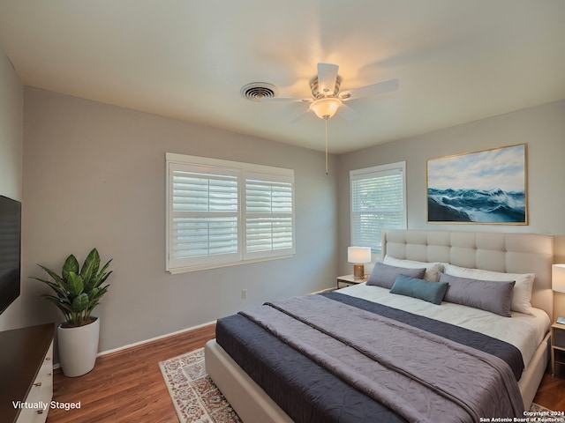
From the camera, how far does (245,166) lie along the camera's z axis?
3812 millimetres

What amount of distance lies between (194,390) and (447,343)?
203cm

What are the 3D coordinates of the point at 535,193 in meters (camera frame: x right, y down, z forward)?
(2.82, -0.20, 2.91)

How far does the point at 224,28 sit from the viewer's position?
170 cm

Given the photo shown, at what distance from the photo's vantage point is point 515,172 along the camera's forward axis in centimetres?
304

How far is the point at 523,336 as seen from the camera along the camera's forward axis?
6.74ft

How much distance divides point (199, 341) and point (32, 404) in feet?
5.72

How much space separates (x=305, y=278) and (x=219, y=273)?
1.62 metres

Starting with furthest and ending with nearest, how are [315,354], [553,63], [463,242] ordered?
1. [463,242]
2. [553,63]
3. [315,354]

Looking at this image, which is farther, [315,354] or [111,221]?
[111,221]

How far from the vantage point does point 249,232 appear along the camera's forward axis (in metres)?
3.87

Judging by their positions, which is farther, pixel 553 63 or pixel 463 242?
pixel 463 242

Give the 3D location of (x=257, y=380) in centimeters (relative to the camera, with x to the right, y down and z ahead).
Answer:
(-17, 116, 179)

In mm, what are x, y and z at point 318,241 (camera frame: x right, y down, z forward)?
(655, 542, 4773)

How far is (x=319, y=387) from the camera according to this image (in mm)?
1449

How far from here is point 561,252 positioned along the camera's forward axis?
8.79ft

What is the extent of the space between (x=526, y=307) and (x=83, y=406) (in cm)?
398

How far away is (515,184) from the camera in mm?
3043

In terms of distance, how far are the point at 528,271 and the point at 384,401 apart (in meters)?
2.57

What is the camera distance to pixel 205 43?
1.84 m

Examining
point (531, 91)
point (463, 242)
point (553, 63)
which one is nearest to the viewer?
point (553, 63)

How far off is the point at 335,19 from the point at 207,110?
180cm

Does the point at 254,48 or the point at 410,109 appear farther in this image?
the point at 410,109
